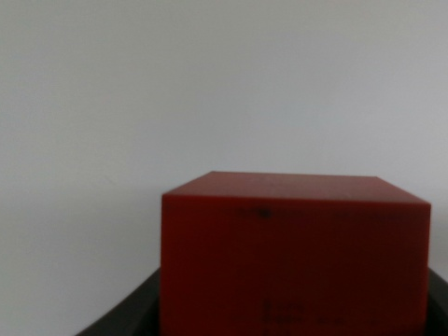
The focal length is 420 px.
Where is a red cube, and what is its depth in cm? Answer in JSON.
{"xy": [295, 250], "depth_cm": 7.9}
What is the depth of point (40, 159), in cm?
18.1
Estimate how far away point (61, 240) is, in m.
0.182
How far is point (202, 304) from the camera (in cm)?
8.0
